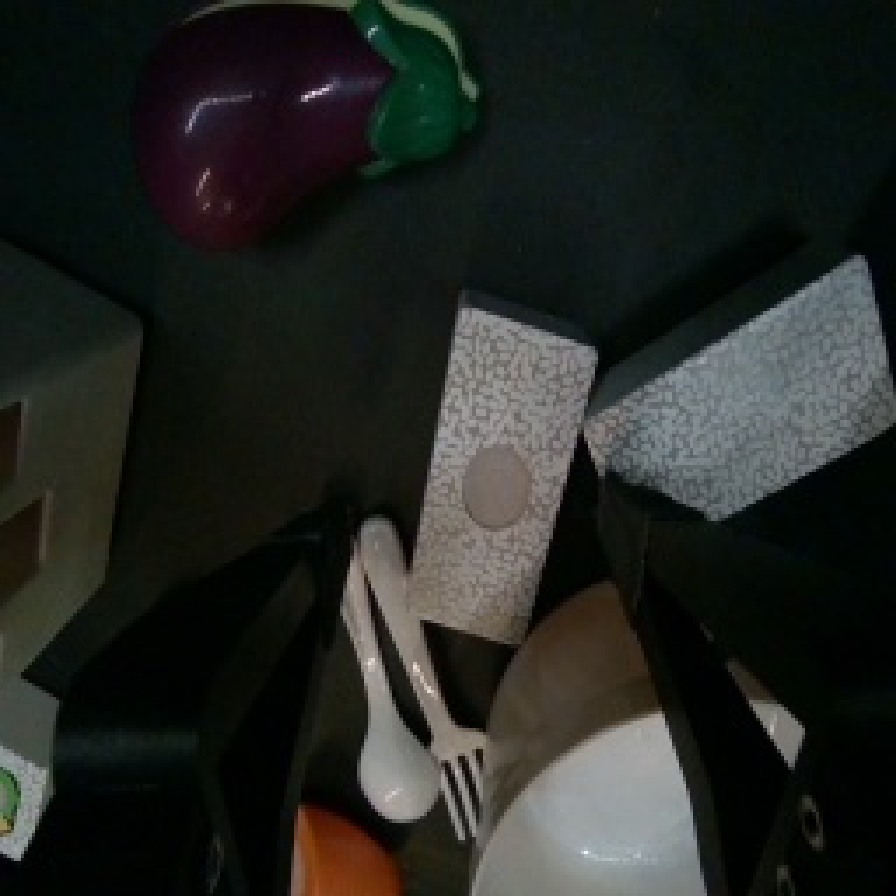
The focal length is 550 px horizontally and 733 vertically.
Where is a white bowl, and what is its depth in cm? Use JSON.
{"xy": [666, 789], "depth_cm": 19.2}
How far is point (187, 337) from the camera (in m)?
0.166
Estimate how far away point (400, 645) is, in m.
0.179
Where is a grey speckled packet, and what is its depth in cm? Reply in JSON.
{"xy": [498, 474], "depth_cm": 14.8}
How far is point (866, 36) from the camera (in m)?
0.132
